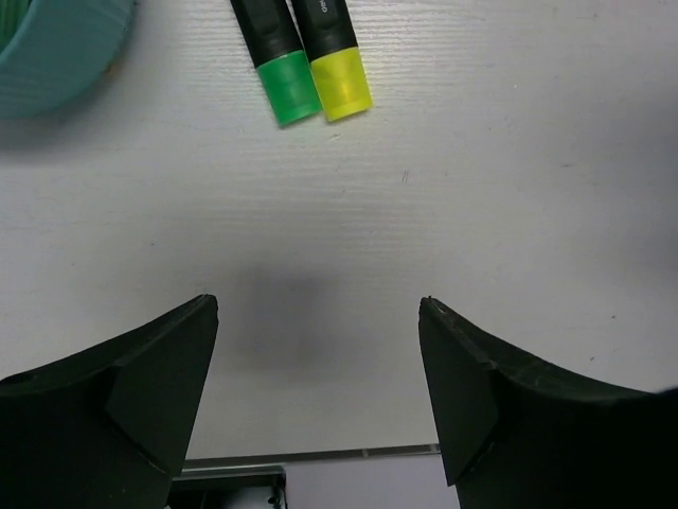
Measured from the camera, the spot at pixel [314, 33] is 21.3 cm away.
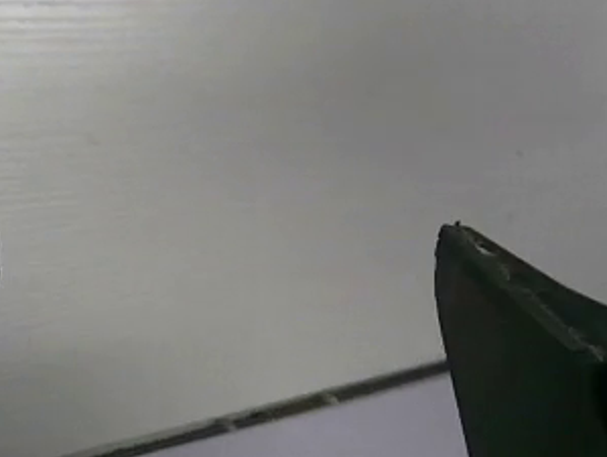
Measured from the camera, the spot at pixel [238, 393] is 37.5 cm away.
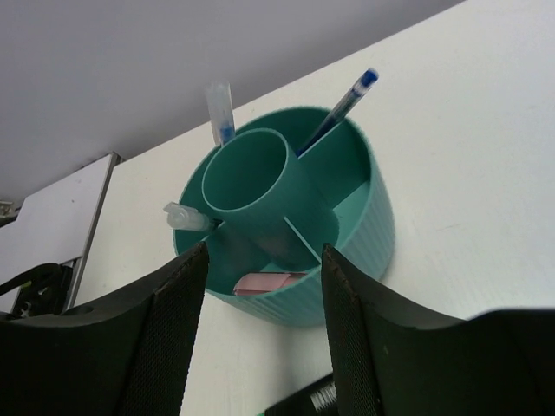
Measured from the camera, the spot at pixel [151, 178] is 47.4 cm away.
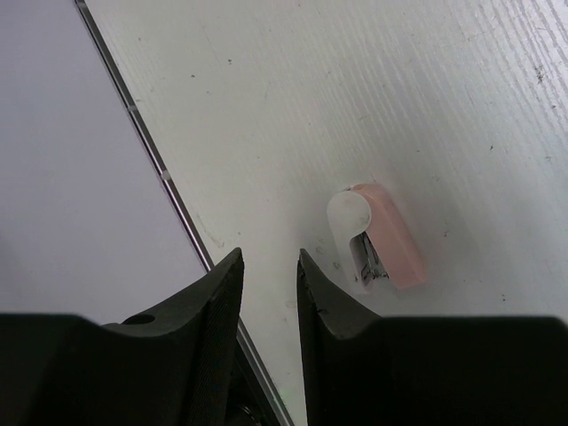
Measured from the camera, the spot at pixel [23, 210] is 43.8 cm away.
